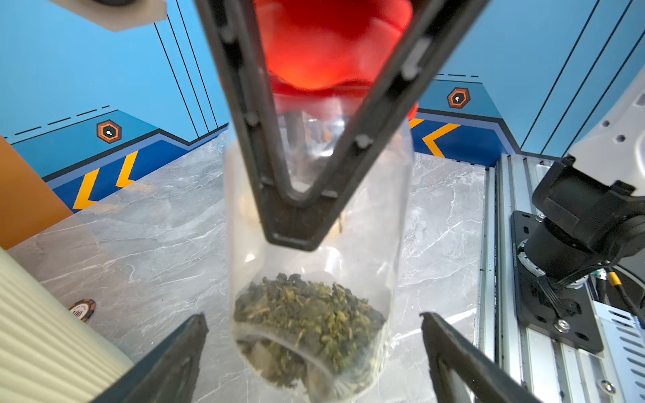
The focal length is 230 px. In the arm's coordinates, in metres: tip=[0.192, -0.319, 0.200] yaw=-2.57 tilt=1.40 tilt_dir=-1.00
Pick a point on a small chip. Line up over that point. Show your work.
Small chip: pixel (81, 309)
Where the gripper would land: (315, 325)
Offset right in the picture ≈ -0.323 m
Offset up in the picture ≈ 0.114 m
Picture right, in the arm's axes = (cos(yaw), sin(yaw)) = (cos(-2.57), sin(-2.57)) = (-0.841, -0.541)
Picture up, in the arm's axes = (-sin(yaw), cos(yaw)) = (0.541, -0.841)
Move = offset right · picture right + offset up · picture up = -0.323 · (-0.841, -0.541) + 0.114 · (0.541, -0.841) = (0.333, 0.079) m
Goal = tip + move = (0.192, -0.319) + (0.333, 0.079) = (0.525, -0.240) m
Distance to move = √(0.333² + 0.079²) = 0.342 m
Already lined up (within 0.02 m)? 0.342 ≥ 0.02, so no
